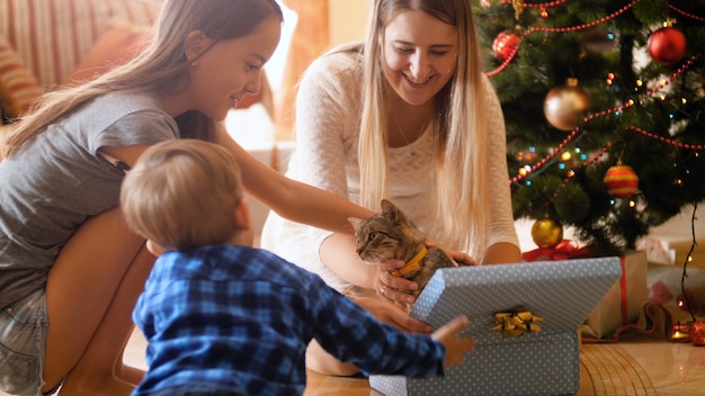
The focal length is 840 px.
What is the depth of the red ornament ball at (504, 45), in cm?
244.7
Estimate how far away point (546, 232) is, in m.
2.404
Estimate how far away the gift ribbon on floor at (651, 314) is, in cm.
227.7
